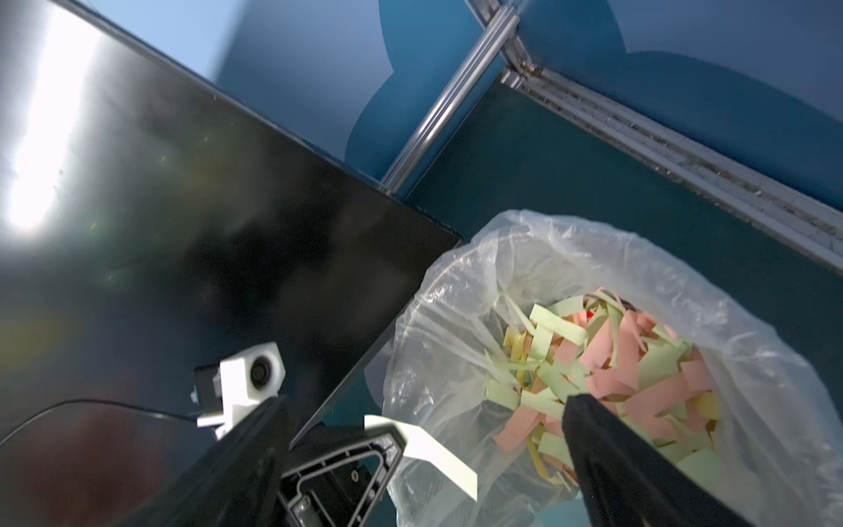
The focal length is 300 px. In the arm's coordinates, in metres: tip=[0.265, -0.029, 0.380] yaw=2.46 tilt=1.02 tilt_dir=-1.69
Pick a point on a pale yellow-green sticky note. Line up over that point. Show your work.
Pale yellow-green sticky note: at (428, 449)
Going straight down, the gripper lands at: (607, 383)
Gap right in the image ≈ -0.067 m
Gap up in the image ≈ -0.031 m
Image right, in the arm's axes = (cos(yaw), sin(yaw)) = (cos(2.46), sin(2.46)) = (-0.777, 0.630)
Image up, in the arm's axes = (-sin(yaw), cos(yaw)) = (-0.630, -0.777)
Move = gap right × image right + gap up × image up = -0.067 × (-0.777, 0.630) + (-0.031) × (-0.630, -0.777) = (0.072, -0.018) m
Target = tip + move = (0.265, -0.029) + (0.072, -0.018) = (0.337, -0.047) m
Distance to move = √(0.072² + (-0.018)²) = 0.074 m
Already lined up (within 0.02 m)? 0.074 ≥ 0.02, so no
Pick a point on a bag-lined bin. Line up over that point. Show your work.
Bag-lined bin: at (502, 255)
Going straight down, the gripper lands at: (607, 383)
Gap right in the image ≈ -0.024 m
Gap up in the image ≈ 0.088 m
Image right, in the arm's axes = (cos(yaw), sin(yaw)) = (cos(2.46), sin(2.46)) = (-0.777, 0.630)
Image up, in the arm's axes = (-sin(yaw), cos(yaw)) = (-0.630, -0.777)
Move = gap right × image right + gap up × image up = -0.024 × (-0.777, 0.630) + 0.088 × (-0.630, -0.777) = (-0.037, -0.083) m
Target = tip + move = (0.265, -0.029) + (-0.037, -0.083) = (0.228, -0.112) m
Distance to move = √((-0.037)² + (-0.083)²) = 0.091 m
Already lined up (within 0.02 m)? 0.091 ≥ 0.02, so no
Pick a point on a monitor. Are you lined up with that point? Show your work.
Monitor: at (182, 229)
Going straight down, the gripper lands at: (607, 383)
Gap right in the image ≈ -0.196 m
Gap up in the image ≈ 0.101 m
Image right, in the arm's axes = (cos(yaw), sin(yaw)) = (cos(2.46), sin(2.46)) = (-0.777, 0.630)
Image up, in the arm's axes = (-sin(yaw), cos(yaw)) = (-0.630, -0.777)
Move = gap right × image right + gap up × image up = -0.196 × (-0.777, 0.630) + 0.101 × (-0.630, -0.777) = (0.089, -0.202) m
Target = tip + move = (0.265, -0.029) + (0.089, -0.202) = (0.354, -0.231) m
Distance to move = √(0.089² + (-0.202)²) = 0.221 m
Lined up (within 0.02 m)? 0.221 ≥ 0.02, so no
